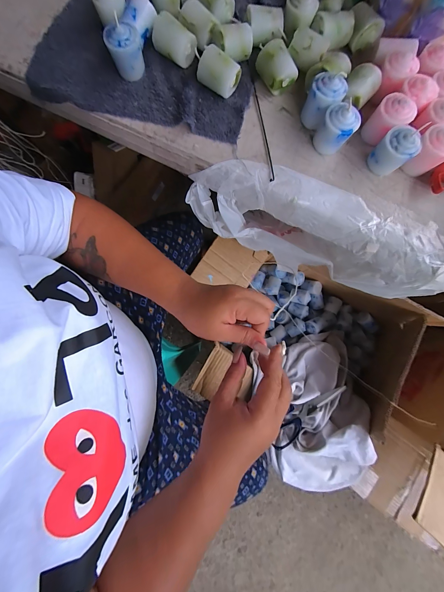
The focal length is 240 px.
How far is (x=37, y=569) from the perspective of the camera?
0.14m

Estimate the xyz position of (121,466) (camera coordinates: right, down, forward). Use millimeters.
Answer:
(-85, 138, 215)

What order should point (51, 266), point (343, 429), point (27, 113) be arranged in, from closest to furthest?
point (51, 266) → point (343, 429) → point (27, 113)

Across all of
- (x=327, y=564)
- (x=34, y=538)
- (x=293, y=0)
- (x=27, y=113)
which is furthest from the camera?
(x=327, y=564)

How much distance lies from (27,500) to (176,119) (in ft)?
1.20

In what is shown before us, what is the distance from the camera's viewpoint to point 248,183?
283 millimetres

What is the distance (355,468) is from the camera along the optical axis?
518 mm

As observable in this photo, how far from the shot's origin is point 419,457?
71.2 centimetres

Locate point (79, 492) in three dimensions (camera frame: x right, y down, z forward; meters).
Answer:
(-0.098, 0.130, 0.177)

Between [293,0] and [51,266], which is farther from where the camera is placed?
[293,0]

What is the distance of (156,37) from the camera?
0.833ft

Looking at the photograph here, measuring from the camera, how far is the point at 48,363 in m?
0.17

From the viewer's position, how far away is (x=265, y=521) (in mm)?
974

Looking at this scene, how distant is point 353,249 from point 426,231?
0.245 feet

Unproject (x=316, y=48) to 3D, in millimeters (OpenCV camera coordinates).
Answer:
(113, -301, 263)

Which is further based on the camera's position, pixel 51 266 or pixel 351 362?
pixel 351 362

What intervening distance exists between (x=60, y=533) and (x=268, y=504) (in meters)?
1.05

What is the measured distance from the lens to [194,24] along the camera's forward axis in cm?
25.9

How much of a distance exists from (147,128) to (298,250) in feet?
0.95

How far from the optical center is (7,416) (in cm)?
15.7

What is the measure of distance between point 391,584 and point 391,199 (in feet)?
4.50

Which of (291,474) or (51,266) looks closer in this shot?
(51,266)

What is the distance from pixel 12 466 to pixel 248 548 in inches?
45.71
